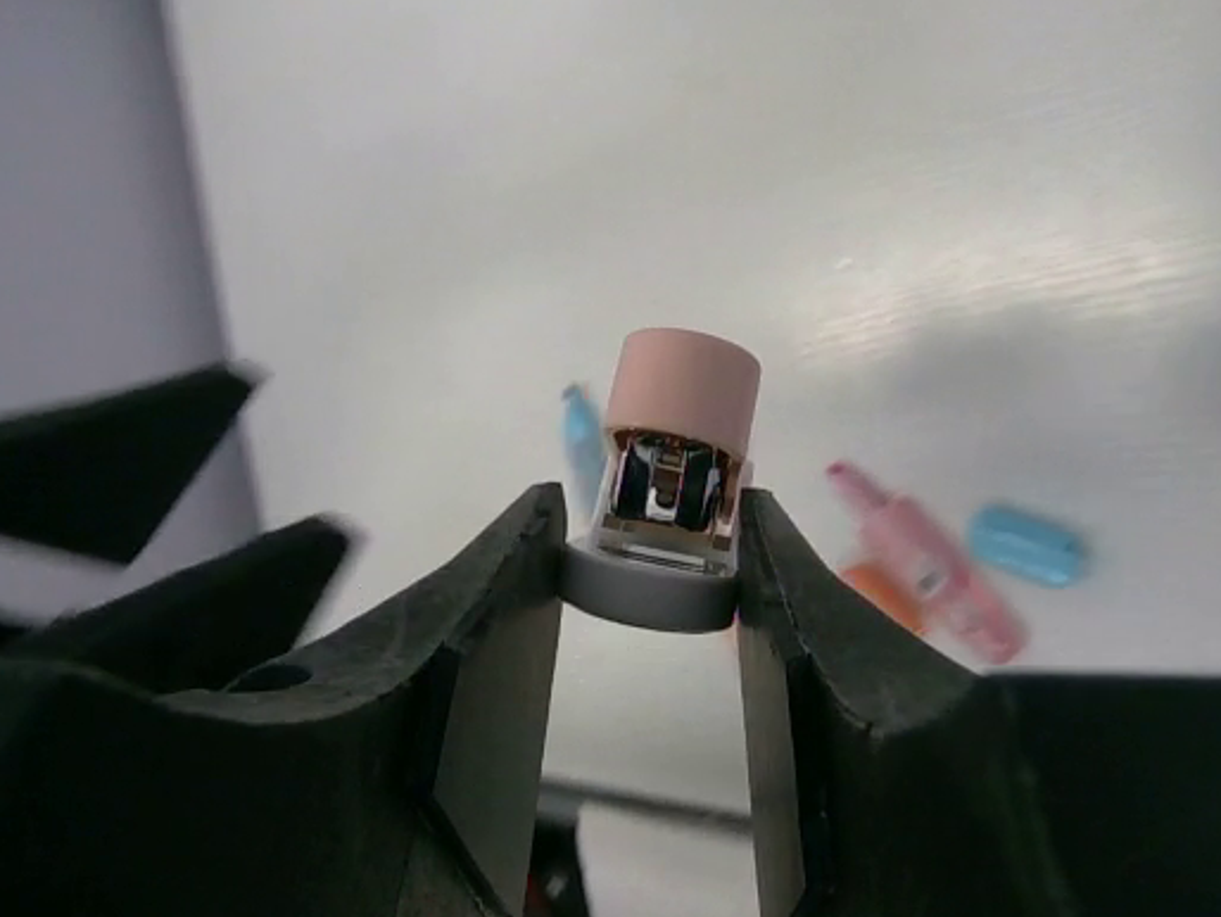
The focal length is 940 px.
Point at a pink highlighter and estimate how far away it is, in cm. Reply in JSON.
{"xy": [906, 540], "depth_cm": 41.5}
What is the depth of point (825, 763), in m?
0.032
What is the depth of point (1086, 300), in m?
0.367
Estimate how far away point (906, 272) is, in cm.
41.3
